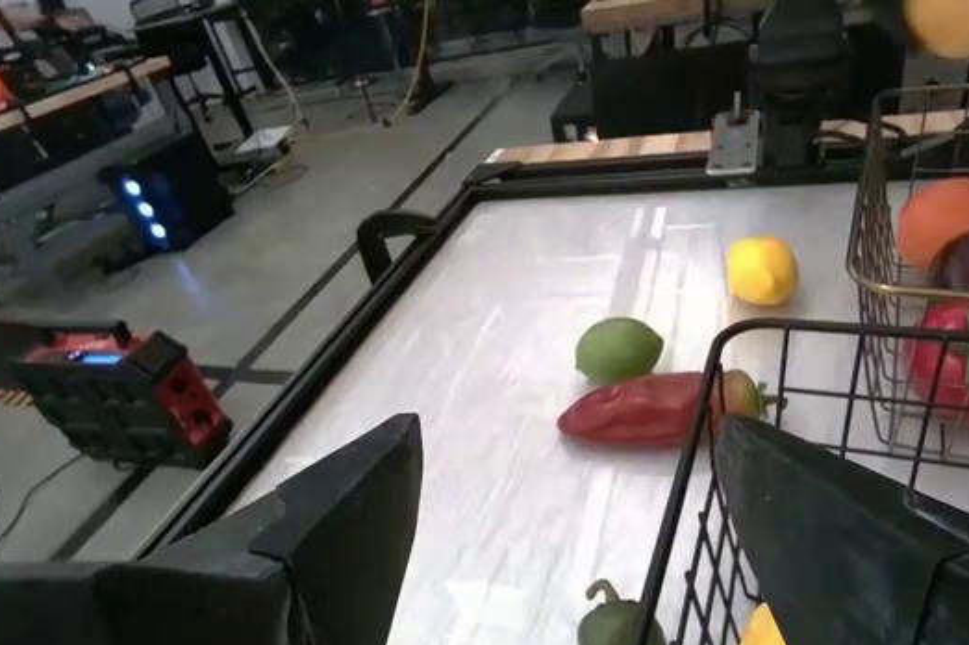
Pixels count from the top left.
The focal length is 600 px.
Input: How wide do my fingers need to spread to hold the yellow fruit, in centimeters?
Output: Around 5.1 centimeters
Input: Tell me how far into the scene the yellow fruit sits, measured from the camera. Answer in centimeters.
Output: Around 45.3 centimeters
